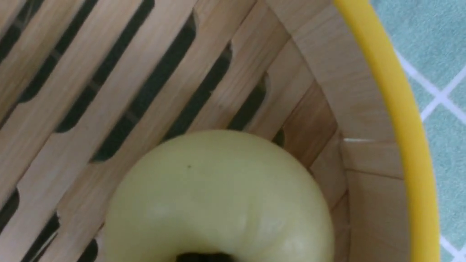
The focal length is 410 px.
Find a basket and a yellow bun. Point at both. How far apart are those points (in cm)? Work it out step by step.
Basket: at (72, 80), depth ~ 12.2 cm
Yellow bun: at (217, 195), depth ~ 9.7 cm
Gap in the image plane ~ 5.2 cm
Depth gap = 12.2 - 9.7 = 2.5 cm
Straight-line distance = sqrt(gap in the image plane**2 + depth gap**2) = sqrt(5.2**2 + 2.5**2) = 5.8 cm
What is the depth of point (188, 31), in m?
0.123
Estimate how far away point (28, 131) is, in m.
0.124
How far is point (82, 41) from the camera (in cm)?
12.1
